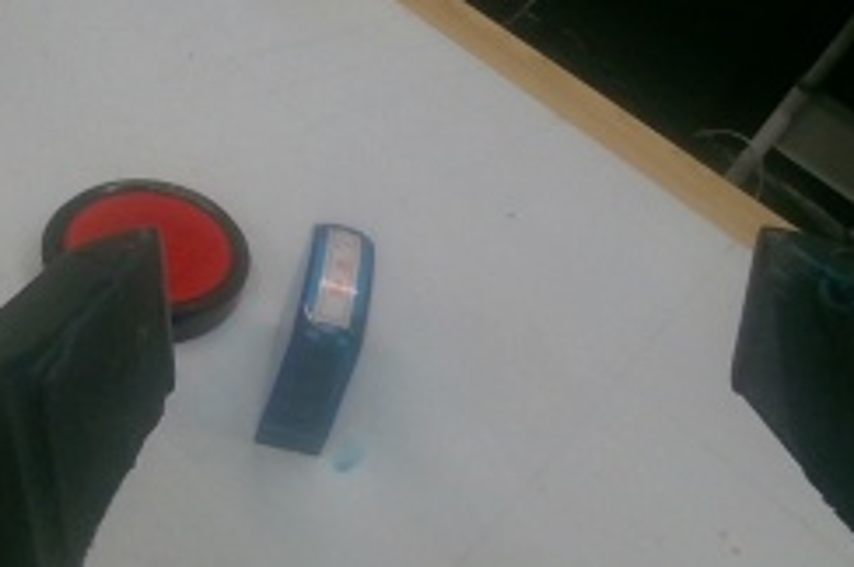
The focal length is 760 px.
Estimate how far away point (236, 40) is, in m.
0.401
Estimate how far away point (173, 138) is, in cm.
32.8
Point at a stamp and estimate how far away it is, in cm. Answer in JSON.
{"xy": [316, 334], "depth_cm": 20.5}
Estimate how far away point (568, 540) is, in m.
0.244
